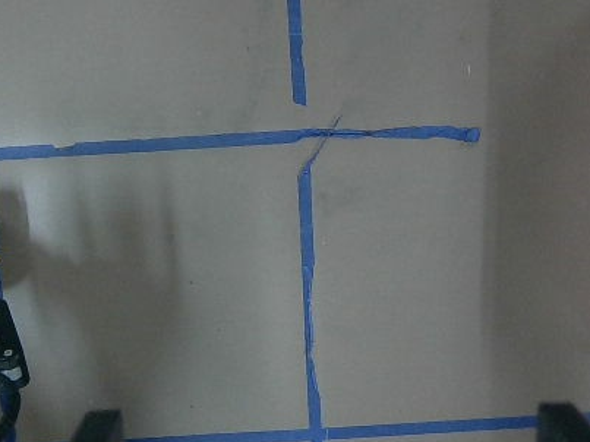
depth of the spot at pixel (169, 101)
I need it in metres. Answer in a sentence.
The distance from the camera to the spot at pixel (169, 101) is 0.505 m.
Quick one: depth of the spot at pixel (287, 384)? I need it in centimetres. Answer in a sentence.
The spot at pixel (287, 384) appears at a camera distance of 54.3 cm.
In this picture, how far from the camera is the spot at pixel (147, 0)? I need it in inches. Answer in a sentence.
The spot at pixel (147, 0) has a depth from the camera of 19.4 in.
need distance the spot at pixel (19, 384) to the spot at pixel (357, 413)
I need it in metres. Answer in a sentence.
The vector from the spot at pixel (19, 384) to the spot at pixel (357, 413) has a length of 0.261 m.
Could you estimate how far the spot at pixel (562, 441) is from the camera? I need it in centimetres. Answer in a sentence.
The depth of the spot at pixel (562, 441) is 13.6 cm.
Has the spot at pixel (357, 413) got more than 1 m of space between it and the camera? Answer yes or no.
no
